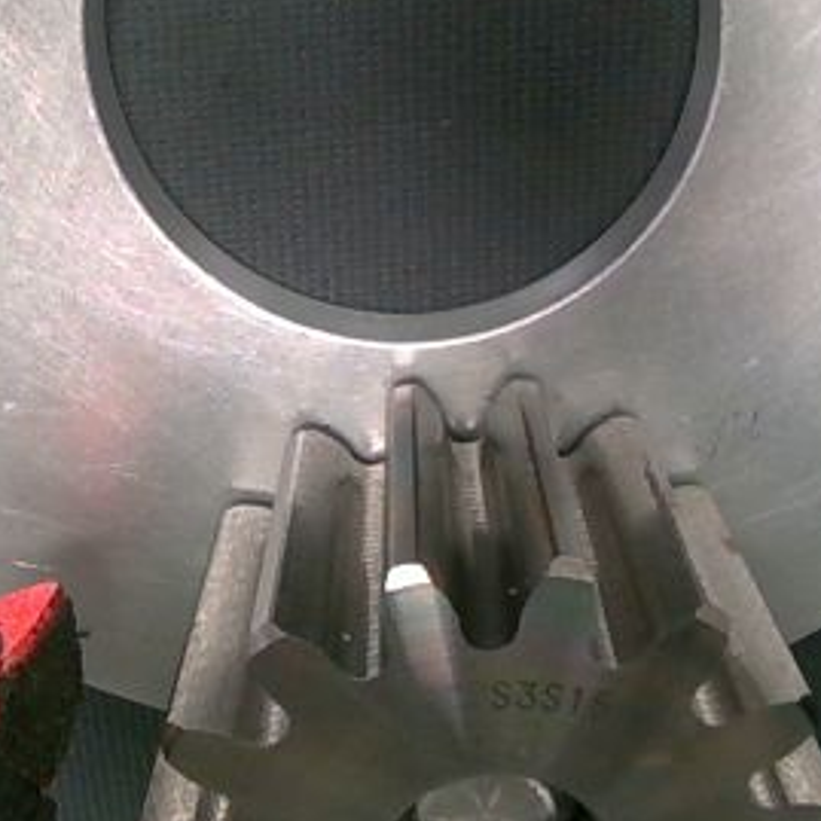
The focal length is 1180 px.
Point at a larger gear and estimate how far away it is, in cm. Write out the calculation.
Position in the image: (492, 770)
Edges: (172, 715), (804, 715)
Apparent size = 804 - 172 = 632 px
Real size ≈ 4.4 cm
Distance from the camera = focal length · real size / apparent size = 1180 · 4.4 / 632 = 8.2 cm
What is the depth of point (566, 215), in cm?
10.4
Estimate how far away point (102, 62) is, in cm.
9.6
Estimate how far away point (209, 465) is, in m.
0.10
